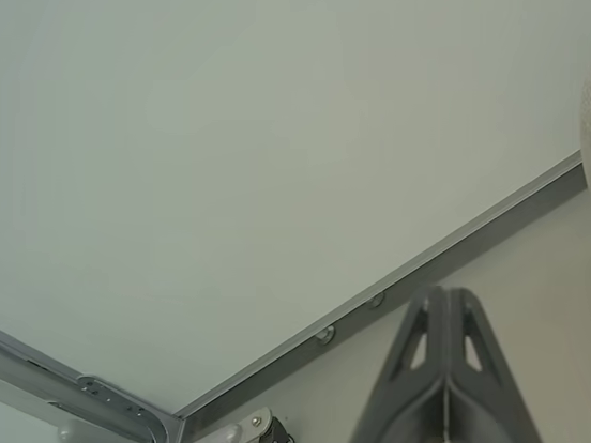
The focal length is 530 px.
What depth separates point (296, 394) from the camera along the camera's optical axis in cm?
85.8

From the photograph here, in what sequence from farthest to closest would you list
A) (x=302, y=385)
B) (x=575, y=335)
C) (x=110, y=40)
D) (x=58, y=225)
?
(x=302, y=385), (x=58, y=225), (x=110, y=40), (x=575, y=335)

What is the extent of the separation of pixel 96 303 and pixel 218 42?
0.413 metres

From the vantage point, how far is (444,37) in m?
0.574

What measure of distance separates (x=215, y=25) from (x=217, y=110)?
93 millimetres

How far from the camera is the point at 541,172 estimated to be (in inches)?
25.73

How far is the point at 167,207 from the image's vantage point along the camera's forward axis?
711mm

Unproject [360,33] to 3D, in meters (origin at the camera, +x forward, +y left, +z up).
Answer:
(0.580, -0.071, 0.204)

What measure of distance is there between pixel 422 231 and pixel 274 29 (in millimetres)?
317

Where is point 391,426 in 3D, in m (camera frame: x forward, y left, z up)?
(0.069, -0.013, -0.028)

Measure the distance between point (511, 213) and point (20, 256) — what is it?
0.672 m

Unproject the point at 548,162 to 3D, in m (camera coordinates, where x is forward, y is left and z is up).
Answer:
(0.644, -0.331, 0.081)

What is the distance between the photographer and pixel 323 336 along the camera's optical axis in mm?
882

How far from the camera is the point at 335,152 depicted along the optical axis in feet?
2.159

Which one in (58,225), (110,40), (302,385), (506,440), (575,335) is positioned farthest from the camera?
(302,385)

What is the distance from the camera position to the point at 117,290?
78.7cm

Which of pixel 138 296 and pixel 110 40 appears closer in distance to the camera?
pixel 110 40

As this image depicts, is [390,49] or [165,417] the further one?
[165,417]

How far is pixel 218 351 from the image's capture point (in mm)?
849

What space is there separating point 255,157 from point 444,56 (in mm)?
255

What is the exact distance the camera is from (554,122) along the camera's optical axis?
614 millimetres

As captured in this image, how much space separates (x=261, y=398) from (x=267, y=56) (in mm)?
582

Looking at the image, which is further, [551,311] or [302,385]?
[302,385]
